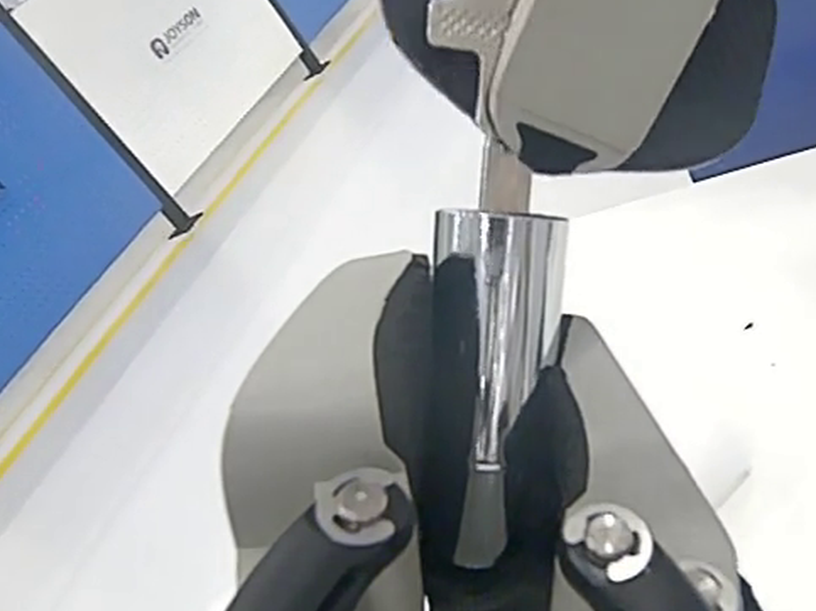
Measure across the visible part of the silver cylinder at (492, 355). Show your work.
Real size ~ 4.7 cm
Opposite edges: (479, 568), (502, 213)
Size in the image = sqrt((502 - 479)**2 + (568 - 213)**2) = 356 px
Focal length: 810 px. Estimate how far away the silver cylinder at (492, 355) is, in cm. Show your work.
Distance = focal length * real size / size in the image = 810 * 4.7 / 356 = 10.7 cm
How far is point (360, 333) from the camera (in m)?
0.10
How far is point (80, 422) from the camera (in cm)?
262.9
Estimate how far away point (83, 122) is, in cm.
327.3
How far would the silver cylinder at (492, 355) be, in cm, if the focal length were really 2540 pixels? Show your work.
Distance = focal length * real size / size in the image = 2540 * 4.7 / 356 = 33.5 cm
